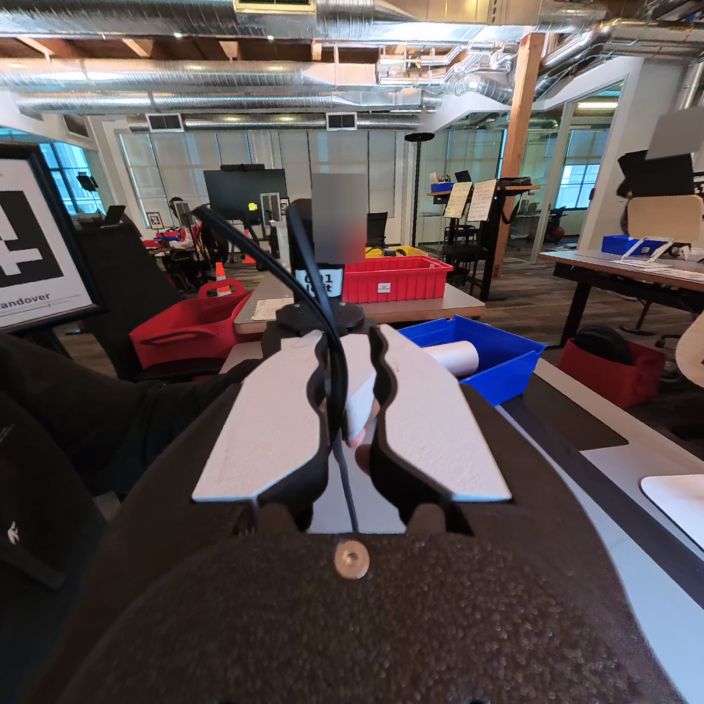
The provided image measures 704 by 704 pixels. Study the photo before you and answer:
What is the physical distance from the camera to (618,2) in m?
3.037

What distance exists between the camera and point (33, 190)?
530 mm

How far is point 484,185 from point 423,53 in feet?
11.148

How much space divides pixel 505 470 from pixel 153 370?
975 mm

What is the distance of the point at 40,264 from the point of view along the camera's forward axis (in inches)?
22.00

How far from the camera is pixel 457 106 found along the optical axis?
195.08 inches

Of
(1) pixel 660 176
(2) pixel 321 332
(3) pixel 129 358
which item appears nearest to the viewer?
(2) pixel 321 332

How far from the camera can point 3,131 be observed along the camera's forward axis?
4.463 m

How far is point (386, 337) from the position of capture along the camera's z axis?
0.118 m

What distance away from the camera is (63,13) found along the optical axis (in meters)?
2.541

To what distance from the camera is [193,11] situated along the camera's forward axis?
2.606 metres

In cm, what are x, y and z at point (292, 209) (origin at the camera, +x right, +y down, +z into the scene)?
(-3.1, -7.4, 15.4)

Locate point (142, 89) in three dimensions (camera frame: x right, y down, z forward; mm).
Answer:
(-2962, -3720, 4183)

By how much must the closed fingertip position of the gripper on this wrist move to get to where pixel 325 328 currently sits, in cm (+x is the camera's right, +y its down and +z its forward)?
(-1.2, -0.2, -0.7)

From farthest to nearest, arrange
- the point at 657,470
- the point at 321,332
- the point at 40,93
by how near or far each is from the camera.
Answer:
the point at 40,93 > the point at 657,470 > the point at 321,332

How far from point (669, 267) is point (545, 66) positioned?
3670mm

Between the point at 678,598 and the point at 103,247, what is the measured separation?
55.07 inches

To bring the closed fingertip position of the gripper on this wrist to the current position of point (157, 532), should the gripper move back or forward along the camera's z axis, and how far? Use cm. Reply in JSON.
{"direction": "back", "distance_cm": 8.7}

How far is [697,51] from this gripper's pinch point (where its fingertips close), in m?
5.826

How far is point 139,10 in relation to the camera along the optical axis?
2.568 meters

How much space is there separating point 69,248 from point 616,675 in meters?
0.848

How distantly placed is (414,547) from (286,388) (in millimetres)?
56

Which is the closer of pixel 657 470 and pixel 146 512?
pixel 146 512

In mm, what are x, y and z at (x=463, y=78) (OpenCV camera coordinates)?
(1658, -4065, 4386)

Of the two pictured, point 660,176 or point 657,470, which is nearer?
point 657,470

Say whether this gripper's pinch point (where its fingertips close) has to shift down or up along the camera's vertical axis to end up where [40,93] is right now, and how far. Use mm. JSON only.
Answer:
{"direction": "up", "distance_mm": 3685}

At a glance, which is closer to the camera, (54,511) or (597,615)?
(597,615)
